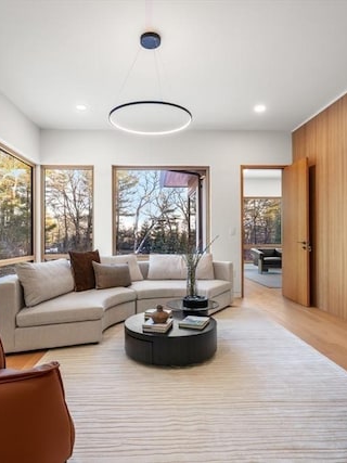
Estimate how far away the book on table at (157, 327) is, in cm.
262.3
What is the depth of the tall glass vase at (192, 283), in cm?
322.0
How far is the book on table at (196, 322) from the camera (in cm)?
269.5
